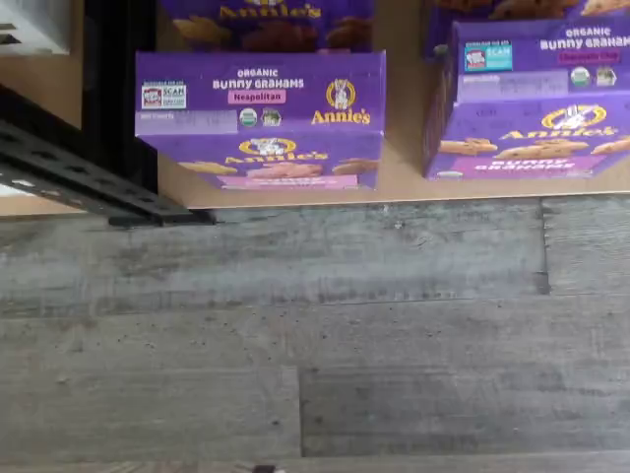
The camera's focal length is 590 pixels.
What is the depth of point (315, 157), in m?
0.380
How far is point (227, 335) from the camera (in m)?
0.585
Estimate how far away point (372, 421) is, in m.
0.563
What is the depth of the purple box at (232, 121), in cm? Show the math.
Actual size ~ 13.5 cm
Edges: (136, 121), (384, 121)
Apparent size = 384 - 136 = 248 px
Distance = focal length * actual size / apparent size = 590 * 13.5 / 248 = 32.1 cm
